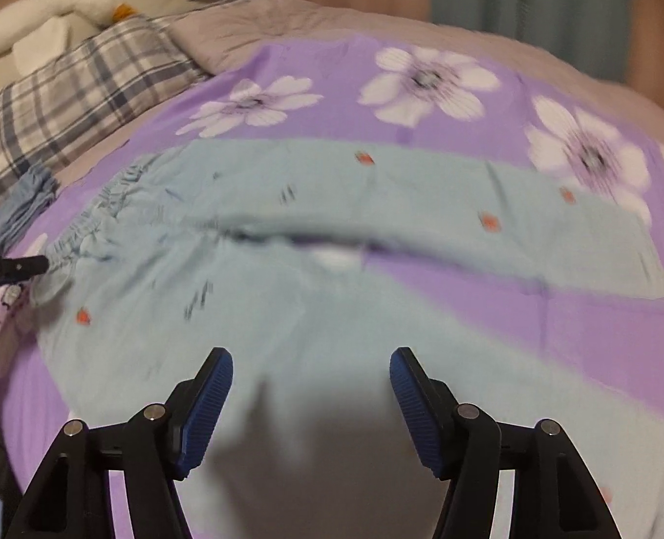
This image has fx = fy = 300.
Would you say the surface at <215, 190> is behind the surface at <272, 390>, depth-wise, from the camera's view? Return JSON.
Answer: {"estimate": true}
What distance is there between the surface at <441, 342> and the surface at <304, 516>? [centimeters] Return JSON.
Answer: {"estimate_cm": 13.1}
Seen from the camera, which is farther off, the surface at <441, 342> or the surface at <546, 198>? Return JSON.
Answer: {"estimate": "surface at <546, 198>"}
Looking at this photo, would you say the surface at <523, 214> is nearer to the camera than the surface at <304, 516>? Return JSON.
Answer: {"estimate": false}
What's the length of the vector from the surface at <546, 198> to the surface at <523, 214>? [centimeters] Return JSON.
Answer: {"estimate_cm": 5.8}
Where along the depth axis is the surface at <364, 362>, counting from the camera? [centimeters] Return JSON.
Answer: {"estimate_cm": 17.3}
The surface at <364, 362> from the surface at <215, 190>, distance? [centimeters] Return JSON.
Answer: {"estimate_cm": 21.3}
